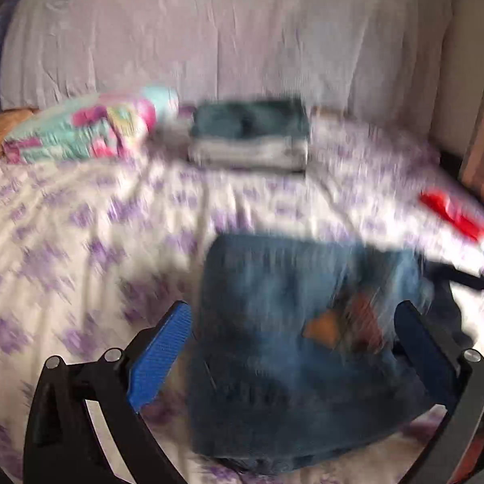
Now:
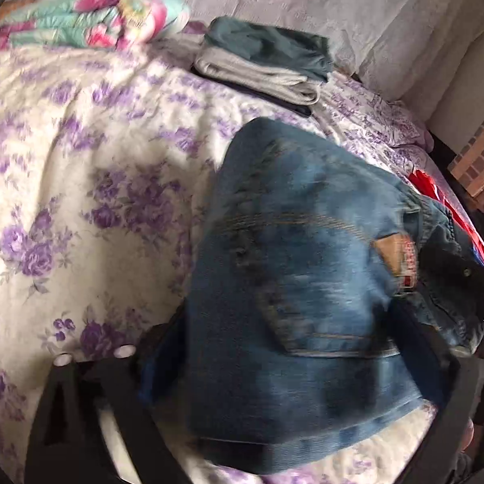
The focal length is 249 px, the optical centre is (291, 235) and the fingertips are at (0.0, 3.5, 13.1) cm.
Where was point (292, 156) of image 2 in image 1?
[238, 265]
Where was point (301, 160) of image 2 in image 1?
[244, 265]
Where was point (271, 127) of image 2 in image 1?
[226, 242]
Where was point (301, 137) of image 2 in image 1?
[248, 243]
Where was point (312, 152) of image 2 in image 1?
[252, 258]
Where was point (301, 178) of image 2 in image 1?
[242, 281]
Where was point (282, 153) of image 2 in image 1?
[228, 266]
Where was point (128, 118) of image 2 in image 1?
[140, 232]
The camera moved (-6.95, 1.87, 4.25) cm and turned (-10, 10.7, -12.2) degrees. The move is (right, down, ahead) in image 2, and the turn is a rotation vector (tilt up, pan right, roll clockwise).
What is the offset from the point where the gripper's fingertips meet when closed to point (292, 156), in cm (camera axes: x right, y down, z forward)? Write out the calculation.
Same point in image 1: (238, 265)
Lens distortion: small
Without the rotation = (238, 265) rotated by (10, -10.7, 12.2) degrees = (186, 204)
Shift in x = 186 - 292 = -106 px
Pixels from centre = 186 - 291 = -105 px
Depth = (focal length × move right - pixels from centre × move ahead) / shift = (249 × (-6.95) - (-105) × 4.25) / (-106) = (-1730.55 - (-446.25)) / (-106) = -1284.3 / (-106) = 12.1 cm
Right of the camera ≈ 0.1 cm
Down from the camera ≈ -4.0 cm
From the fingertips = (right, down, depth) - fingertips = (0.1, -4.0, 12.1) - (0.0, 3.5, 13.1) = (0.1, -7.5, -1.0) cm
Between the fingers? no
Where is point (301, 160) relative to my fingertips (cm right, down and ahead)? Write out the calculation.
Same point in image 1: (244, 265)
Lens distortion: small
Without the rotation = (244, 265) rotated by (10, -10.7, 12.2) degrees = (193, 206)
Shift in x = 193 - 301 = -108 px
Pixels from centre = 193 - 291 = -98 px
Depth = (focal length × move right - pixels from centre × move ahead) / shift = (249 × (-6.95) - (-98) × 4.25) / (-108) = (-1730.55 - (-416.5)) / (-108) = -1314.05 / (-108) = 12.2 cm
Right of the camera ≈ 0.5 cm
Down from the camera ≈ -3.8 cm
From the fingertips = (right, down, depth) - fingertips = (0.5, -3.8, 12.2) - (0.0, 3.5, 13.1) = (0.5, -7.3, -0.9) cm
Between the fingers? no
